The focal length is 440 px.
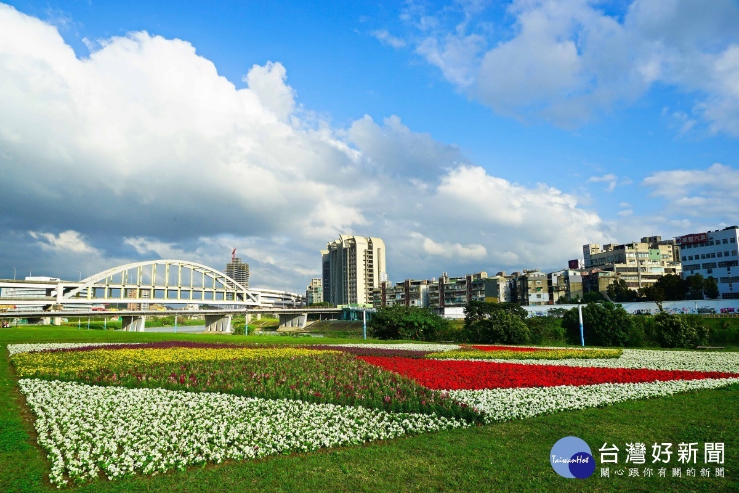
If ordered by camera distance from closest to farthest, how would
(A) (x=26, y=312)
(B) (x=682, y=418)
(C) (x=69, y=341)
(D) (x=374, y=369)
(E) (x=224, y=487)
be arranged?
(E) (x=224, y=487) < (B) (x=682, y=418) < (D) (x=374, y=369) < (C) (x=69, y=341) < (A) (x=26, y=312)

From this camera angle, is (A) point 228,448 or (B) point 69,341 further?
(B) point 69,341

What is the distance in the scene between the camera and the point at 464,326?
4234cm

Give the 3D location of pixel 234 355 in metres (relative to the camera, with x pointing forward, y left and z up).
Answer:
(21.64, 6.59, -5.30)

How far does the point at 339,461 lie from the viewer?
24.7 ft

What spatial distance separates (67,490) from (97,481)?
433 mm

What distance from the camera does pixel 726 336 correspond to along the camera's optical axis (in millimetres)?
36969

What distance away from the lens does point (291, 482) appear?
6.62 metres

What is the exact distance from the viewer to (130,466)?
7.35 m

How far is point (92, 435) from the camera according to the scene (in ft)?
29.2

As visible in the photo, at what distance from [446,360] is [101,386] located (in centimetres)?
1375

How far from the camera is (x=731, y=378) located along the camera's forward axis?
48.9 feet

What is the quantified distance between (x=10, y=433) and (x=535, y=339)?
36.1 m

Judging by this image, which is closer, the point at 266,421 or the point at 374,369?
the point at 266,421

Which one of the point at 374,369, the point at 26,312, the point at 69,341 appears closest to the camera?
the point at 374,369

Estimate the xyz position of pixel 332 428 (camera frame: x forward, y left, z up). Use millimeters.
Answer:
(9148, 768, -3751)

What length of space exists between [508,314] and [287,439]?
1258 inches

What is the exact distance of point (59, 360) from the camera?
1888 cm

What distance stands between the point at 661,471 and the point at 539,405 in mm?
4334

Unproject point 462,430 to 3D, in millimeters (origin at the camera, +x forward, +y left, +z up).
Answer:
(9242, -1930, -3828)

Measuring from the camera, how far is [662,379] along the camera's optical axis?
14742mm

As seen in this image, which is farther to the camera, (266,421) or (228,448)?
(266,421)

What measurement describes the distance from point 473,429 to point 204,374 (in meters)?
10.3
